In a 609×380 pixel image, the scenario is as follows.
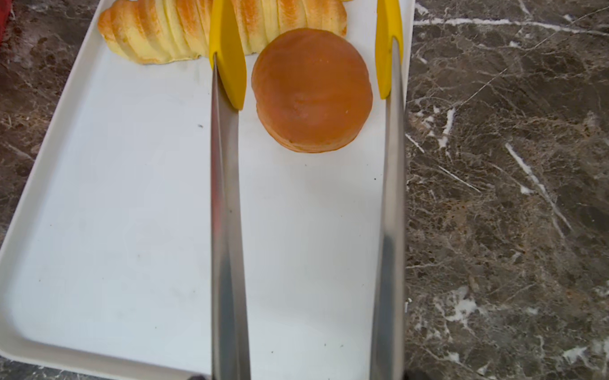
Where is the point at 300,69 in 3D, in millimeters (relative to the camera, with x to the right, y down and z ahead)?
(-3, -82, 230)

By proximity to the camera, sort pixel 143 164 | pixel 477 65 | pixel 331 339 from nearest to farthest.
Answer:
1. pixel 331 339
2. pixel 143 164
3. pixel 477 65

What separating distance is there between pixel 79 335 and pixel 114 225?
2.94 inches

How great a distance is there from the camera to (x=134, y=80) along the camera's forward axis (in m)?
0.263

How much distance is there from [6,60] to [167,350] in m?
0.266

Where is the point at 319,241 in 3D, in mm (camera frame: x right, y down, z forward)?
(12, 38, 231)

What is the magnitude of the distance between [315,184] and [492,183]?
6.01 inches

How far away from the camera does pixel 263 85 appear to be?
23.0 centimetres

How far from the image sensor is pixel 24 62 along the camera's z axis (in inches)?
10.46

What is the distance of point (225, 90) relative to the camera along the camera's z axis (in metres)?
0.129

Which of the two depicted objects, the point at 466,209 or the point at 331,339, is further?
the point at 466,209

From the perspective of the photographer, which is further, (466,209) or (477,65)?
(477,65)

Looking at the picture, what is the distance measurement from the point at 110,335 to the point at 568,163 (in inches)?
15.48

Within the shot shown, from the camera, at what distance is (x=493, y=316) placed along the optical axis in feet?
0.736

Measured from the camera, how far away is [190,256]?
0.728ft

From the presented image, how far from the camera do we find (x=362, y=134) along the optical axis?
0.855 feet

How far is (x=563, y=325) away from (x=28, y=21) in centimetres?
50.6

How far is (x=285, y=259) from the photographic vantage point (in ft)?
0.738

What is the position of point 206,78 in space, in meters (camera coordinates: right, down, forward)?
(-0.084, -0.088, 0.268)

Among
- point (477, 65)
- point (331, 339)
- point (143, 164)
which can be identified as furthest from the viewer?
point (477, 65)

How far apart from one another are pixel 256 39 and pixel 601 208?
0.323 meters

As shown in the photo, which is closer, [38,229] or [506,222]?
[38,229]

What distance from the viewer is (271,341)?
0.680ft
